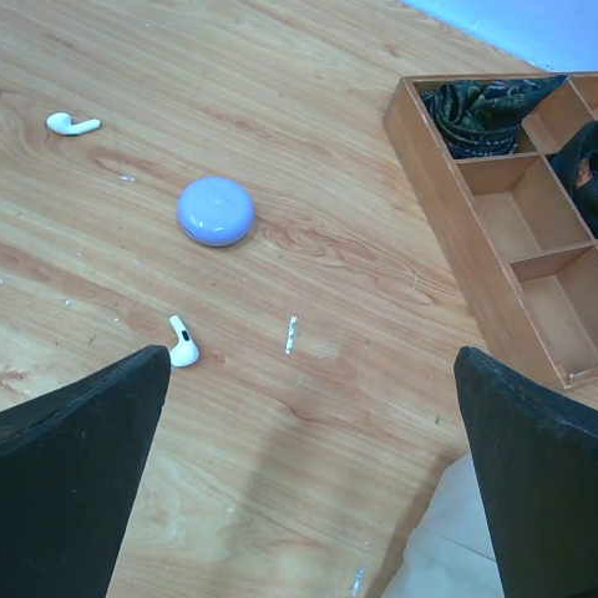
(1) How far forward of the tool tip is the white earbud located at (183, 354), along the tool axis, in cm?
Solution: 7.1 centimetres
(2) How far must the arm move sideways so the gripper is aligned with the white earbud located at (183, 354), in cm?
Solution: left: 7.7 centimetres
